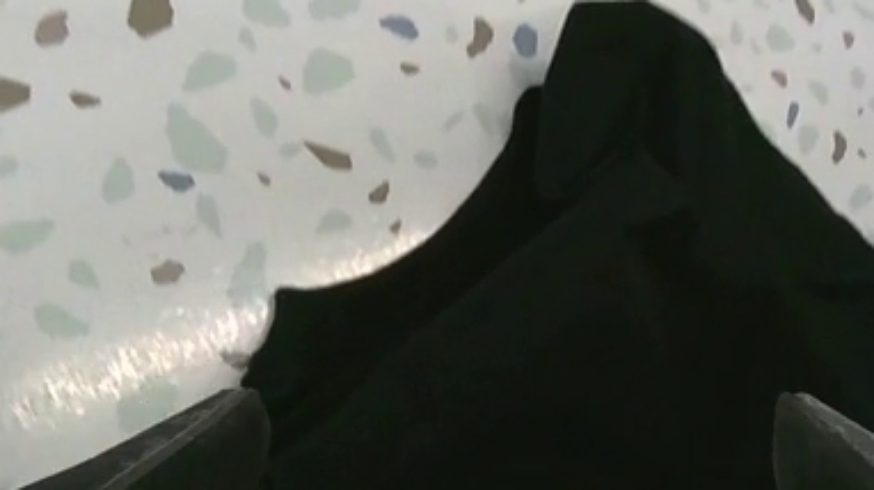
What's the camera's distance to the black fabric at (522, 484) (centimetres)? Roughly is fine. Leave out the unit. 32
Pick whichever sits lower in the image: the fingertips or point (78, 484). point (78, 484)
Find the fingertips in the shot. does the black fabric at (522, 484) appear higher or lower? lower
